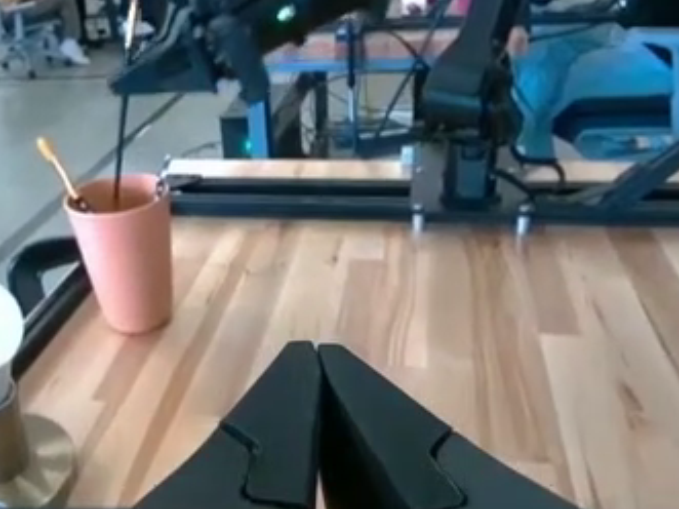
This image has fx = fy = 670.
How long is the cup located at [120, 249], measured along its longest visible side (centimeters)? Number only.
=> 13.5
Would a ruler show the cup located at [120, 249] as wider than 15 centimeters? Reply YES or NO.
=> NO.
